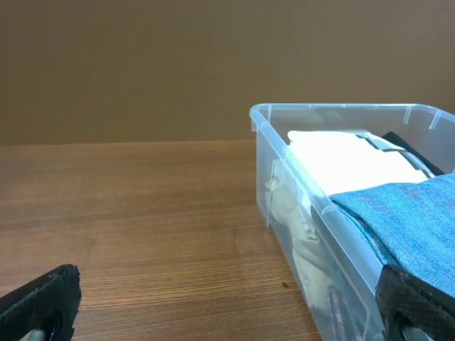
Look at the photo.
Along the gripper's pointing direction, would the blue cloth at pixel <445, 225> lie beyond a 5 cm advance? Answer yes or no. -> Yes.
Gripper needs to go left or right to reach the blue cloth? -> Right.
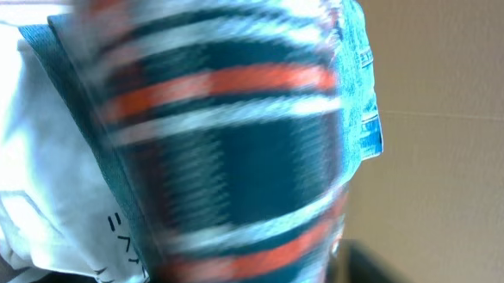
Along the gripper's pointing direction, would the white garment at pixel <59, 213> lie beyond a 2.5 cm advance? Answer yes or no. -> Yes.
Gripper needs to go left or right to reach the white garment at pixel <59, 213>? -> Left.
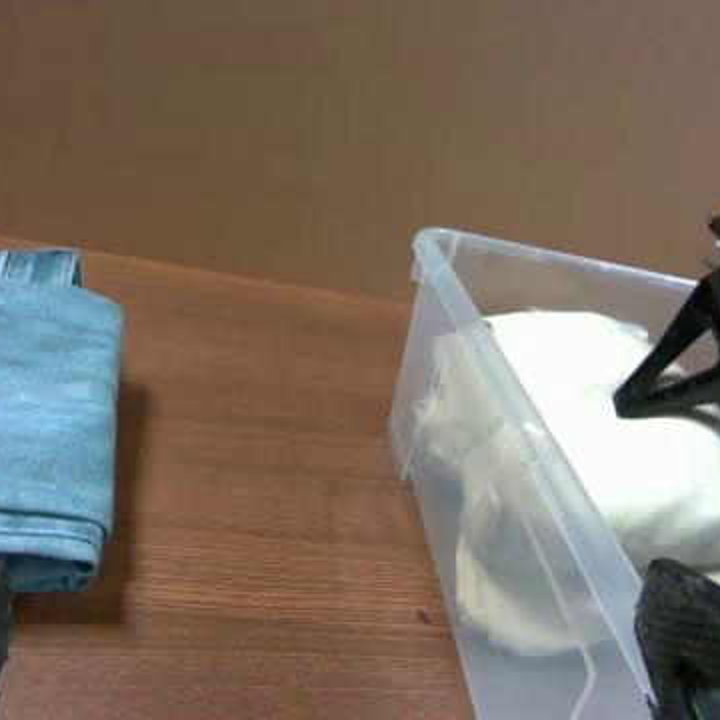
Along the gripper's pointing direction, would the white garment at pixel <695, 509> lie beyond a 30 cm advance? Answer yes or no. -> No.
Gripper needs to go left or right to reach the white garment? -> Right.
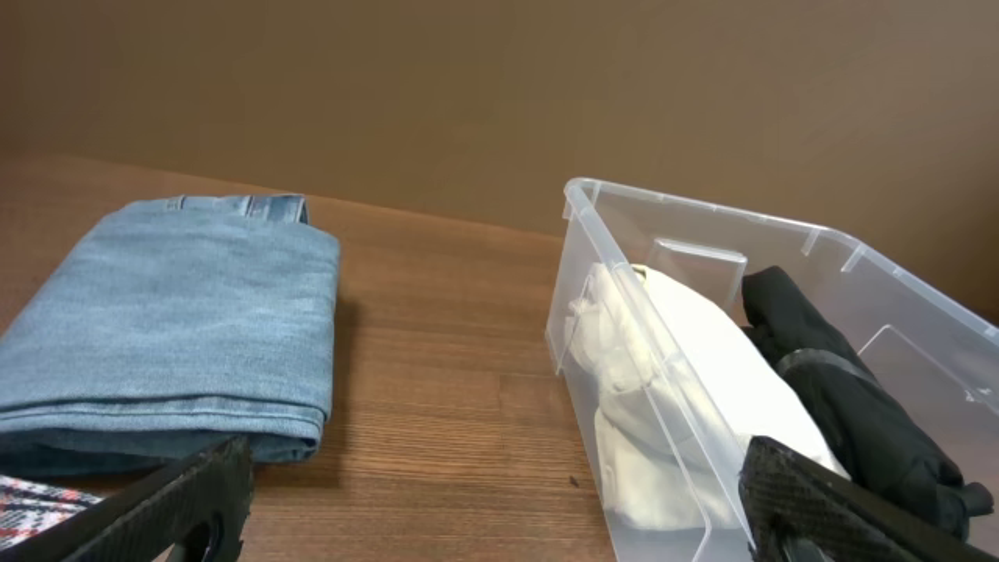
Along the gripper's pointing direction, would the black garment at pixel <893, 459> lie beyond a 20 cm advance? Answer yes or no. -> No.
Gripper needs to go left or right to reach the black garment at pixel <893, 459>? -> Right.
